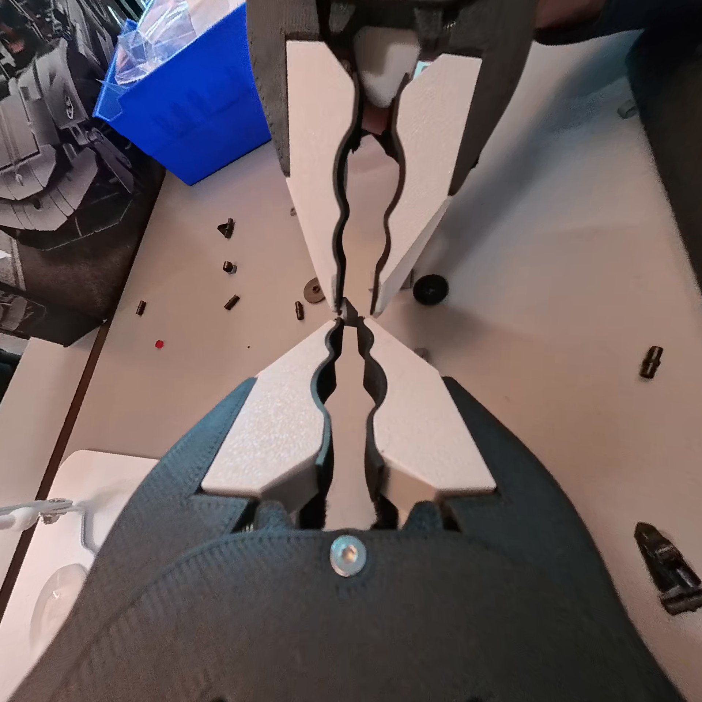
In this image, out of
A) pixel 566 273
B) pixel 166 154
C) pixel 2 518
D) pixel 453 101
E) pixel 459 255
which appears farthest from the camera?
pixel 166 154

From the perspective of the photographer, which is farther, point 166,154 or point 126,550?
point 166,154

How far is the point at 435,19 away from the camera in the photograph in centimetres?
9.4

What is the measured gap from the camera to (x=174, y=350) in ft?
0.94

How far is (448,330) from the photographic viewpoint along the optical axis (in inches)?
7.62

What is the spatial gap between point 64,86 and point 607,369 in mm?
554

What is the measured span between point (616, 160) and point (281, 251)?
25.3cm

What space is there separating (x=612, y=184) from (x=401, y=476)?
0.23 meters

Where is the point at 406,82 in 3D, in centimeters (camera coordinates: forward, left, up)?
(10.5, -2.0, 9.6)

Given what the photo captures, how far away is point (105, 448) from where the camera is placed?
0.913 feet

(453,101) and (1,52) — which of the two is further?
(1,52)

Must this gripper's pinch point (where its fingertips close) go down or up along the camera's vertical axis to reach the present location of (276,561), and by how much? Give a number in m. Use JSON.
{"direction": "down", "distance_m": 0.050}

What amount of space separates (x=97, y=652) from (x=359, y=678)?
3.5 cm

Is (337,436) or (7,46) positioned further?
(7,46)

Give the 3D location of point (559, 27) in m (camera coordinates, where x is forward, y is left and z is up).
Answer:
(0.169, -0.119, 0.185)

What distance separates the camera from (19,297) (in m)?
0.29

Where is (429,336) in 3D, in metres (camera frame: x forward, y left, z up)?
(0.197, -0.053, 0.009)

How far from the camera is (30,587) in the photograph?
24.8cm

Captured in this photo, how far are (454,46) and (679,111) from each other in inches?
6.92

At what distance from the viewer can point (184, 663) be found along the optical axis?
3.9 centimetres

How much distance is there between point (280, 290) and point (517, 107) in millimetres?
239

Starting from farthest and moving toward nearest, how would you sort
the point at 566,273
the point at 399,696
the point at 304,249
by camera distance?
the point at 304,249 > the point at 566,273 > the point at 399,696

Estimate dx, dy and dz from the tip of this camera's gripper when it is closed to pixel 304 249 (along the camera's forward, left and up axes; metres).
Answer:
(0.116, 0.043, 0.077)

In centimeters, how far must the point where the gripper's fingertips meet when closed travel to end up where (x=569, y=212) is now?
16.3

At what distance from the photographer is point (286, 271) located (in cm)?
26.7

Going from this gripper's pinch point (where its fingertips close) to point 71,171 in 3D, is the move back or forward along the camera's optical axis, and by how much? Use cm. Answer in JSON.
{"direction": "forward", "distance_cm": 17.0}

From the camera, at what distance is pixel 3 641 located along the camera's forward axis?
0.24 m
